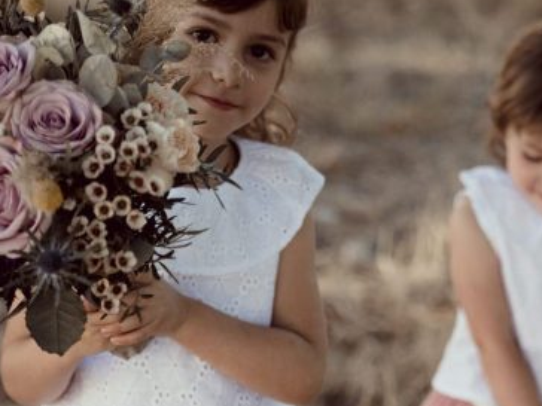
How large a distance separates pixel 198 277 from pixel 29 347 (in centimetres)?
29

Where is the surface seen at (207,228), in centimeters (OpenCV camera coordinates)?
(-10, 4, 200)

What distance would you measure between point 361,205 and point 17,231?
415cm

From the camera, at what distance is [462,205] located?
2.75m

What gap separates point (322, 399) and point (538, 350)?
1.60 metres

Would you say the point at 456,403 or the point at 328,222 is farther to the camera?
the point at 328,222

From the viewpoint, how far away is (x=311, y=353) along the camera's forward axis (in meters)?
2.18

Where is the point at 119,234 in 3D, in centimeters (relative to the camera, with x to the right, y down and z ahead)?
(-19, 4, 166)

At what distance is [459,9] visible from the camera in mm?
8330

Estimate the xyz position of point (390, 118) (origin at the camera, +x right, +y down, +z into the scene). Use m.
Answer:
(0.61, -0.43, 6.72)

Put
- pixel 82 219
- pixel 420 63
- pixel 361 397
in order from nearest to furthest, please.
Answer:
pixel 82 219, pixel 361 397, pixel 420 63

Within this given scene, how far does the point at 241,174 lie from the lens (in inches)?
89.2

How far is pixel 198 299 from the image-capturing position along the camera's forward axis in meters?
2.14

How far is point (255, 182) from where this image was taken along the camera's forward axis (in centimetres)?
225

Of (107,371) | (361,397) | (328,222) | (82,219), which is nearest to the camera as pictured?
(82,219)

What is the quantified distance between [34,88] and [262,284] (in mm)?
695

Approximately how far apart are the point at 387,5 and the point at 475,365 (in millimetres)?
6069

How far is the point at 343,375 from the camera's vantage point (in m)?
4.27

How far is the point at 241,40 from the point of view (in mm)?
2149

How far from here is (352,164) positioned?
6.18 metres

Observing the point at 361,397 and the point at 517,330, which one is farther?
the point at 361,397

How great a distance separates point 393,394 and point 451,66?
3839 millimetres
